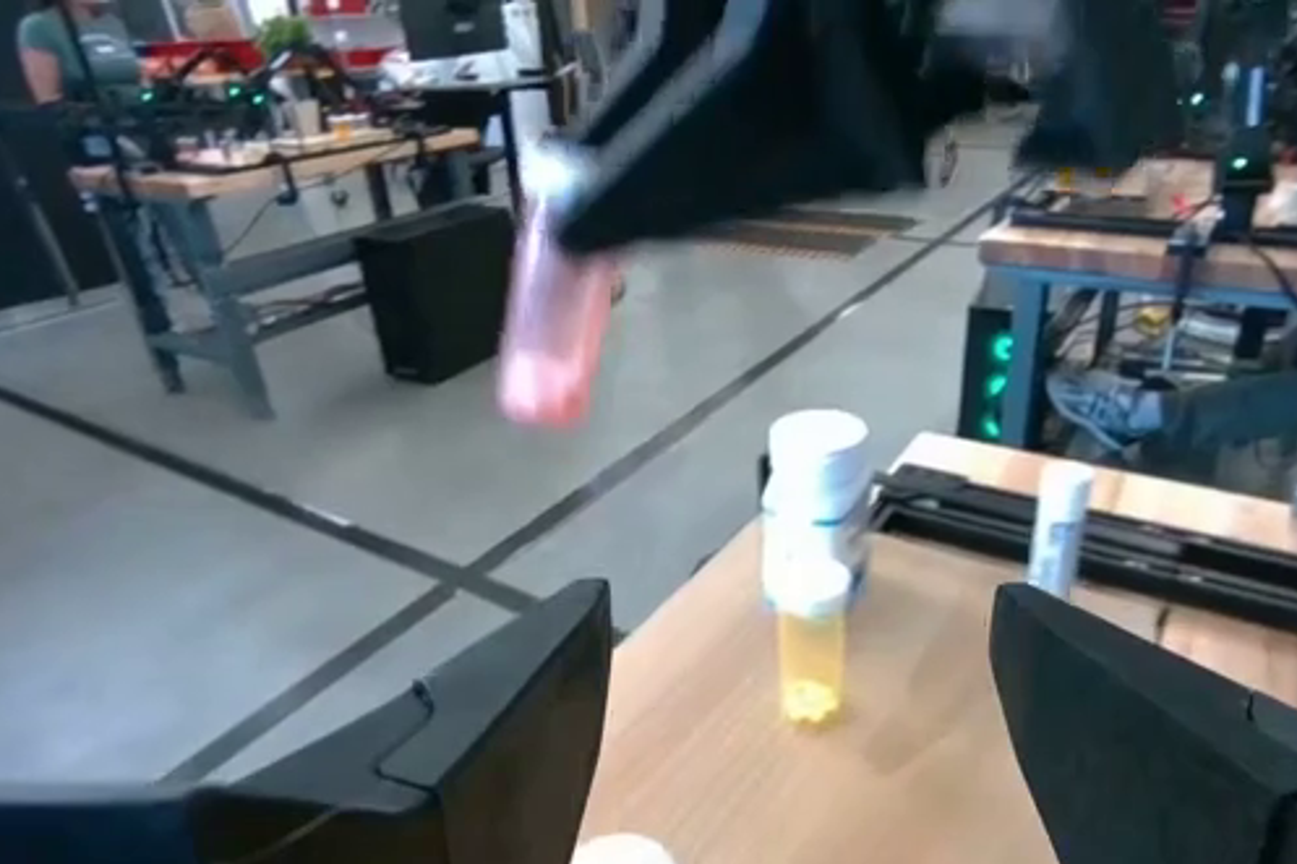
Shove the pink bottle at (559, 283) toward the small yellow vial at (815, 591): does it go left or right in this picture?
Right
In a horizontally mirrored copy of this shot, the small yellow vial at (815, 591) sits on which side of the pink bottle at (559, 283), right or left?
Left
